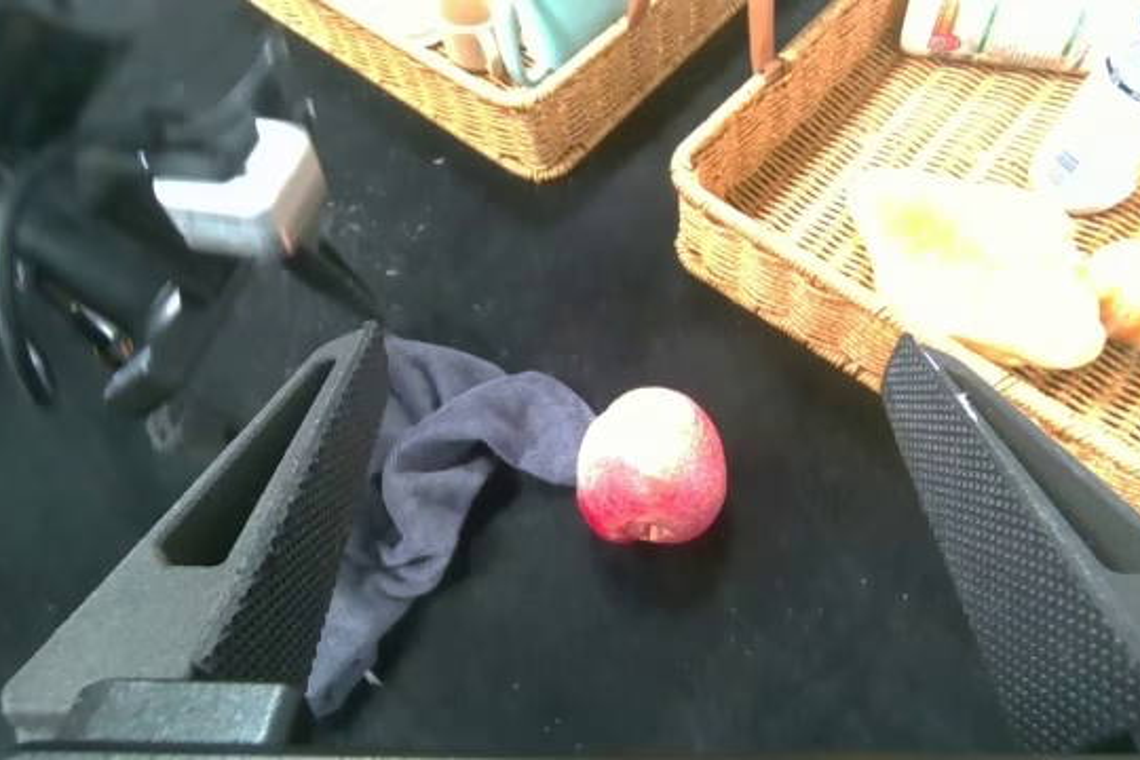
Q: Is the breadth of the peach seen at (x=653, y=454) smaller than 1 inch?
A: No.
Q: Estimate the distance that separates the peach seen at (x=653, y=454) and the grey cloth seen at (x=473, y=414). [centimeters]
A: Approx. 10.1 centimeters.
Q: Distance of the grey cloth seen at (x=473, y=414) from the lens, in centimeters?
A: Approx. 34.3 centimeters.
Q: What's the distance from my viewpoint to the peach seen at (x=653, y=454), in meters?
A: Approx. 0.290 meters.
